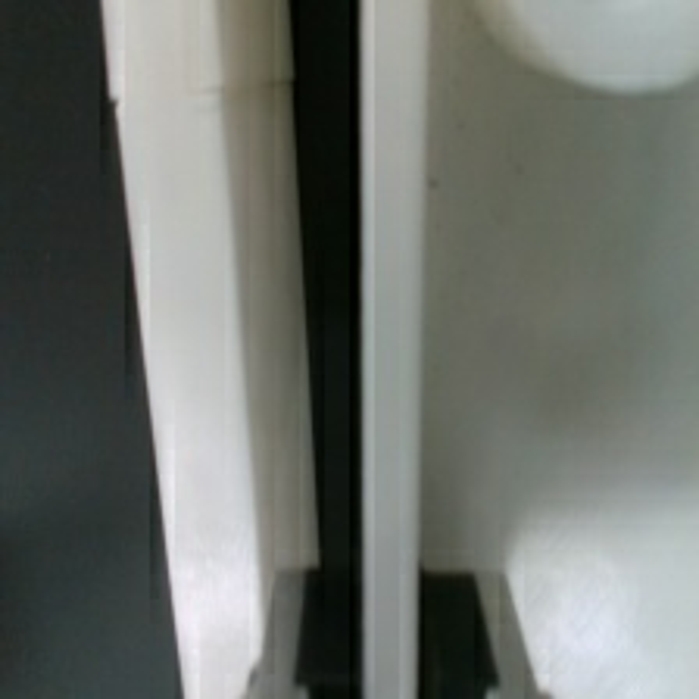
Verify: point <566, 154> has smaller depth from the camera than point <195, 644>. True or false?
true

Checking: how far is point <163, 466> from my camera right now?
95 millimetres

I'd like the distance from the camera to point <223, 335>.
88 millimetres

Could you estimate how far point <226, 176> is from the camera?
83 millimetres

the depth at point <138, 219>?
87 millimetres

